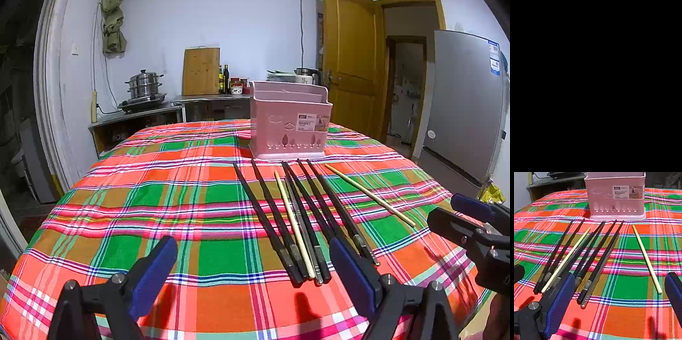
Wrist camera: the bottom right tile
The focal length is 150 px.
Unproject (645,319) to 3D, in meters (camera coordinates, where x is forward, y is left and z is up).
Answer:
(0.156, -0.051, -0.074)

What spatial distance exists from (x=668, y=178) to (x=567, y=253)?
1621 mm

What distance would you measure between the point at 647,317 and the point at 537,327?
13.0cm

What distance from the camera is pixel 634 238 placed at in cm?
29.3

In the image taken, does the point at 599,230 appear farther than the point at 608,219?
No

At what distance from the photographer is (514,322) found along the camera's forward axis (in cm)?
7.3

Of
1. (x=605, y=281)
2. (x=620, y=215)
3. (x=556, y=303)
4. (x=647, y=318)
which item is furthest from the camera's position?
(x=620, y=215)

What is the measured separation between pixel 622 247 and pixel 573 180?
1.243m

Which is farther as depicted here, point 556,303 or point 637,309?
point 637,309

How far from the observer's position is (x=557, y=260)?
26.8 centimetres

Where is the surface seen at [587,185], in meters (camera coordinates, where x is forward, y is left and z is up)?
(0.337, 0.029, 0.167)

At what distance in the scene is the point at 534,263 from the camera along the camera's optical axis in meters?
0.272

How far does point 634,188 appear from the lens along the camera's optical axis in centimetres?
31.1

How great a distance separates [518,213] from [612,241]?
44.6 centimetres

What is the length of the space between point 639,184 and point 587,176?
0.137m

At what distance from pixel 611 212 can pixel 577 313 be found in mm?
267

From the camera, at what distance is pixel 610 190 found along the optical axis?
0.329 metres

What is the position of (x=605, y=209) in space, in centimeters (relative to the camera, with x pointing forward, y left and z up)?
(36.6, -1.8, 11.6)

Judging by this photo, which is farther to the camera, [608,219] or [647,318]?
[608,219]

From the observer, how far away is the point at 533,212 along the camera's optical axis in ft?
1.655

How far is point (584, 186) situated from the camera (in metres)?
1.374

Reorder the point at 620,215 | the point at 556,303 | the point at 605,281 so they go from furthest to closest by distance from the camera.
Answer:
1. the point at 620,215
2. the point at 605,281
3. the point at 556,303

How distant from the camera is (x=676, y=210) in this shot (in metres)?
0.372
